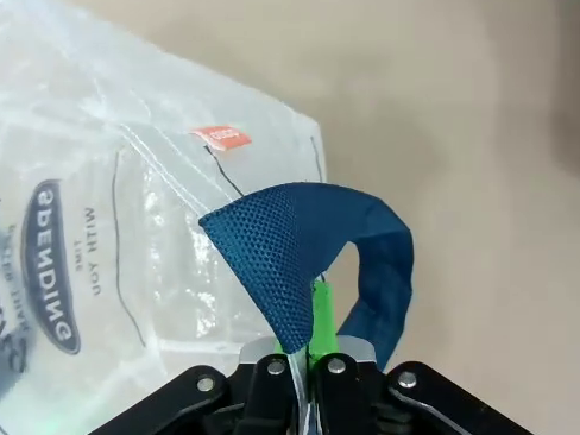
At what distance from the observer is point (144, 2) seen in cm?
43.6

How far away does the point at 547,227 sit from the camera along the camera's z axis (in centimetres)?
36.4

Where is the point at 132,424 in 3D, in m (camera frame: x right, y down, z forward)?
(-0.032, 0.044, 0.080)

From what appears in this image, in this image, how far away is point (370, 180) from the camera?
40.1 cm

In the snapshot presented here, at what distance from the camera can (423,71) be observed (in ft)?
1.237

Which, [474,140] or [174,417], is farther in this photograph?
[474,140]

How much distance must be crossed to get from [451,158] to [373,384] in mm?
321

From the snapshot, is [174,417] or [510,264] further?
[510,264]

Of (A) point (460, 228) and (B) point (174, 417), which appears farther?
(A) point (460, 228)

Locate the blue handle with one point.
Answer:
(322,252)

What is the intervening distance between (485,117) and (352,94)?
0.128m

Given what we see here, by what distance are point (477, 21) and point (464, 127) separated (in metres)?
0.104

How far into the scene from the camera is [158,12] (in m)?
0.433

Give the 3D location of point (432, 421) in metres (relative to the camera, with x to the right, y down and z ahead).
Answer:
(0.032, 0.045, 0.086)

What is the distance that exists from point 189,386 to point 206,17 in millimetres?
418

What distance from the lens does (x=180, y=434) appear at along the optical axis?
8.6cm

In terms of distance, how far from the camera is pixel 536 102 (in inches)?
13.92

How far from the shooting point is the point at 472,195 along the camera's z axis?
38.0 centimetres
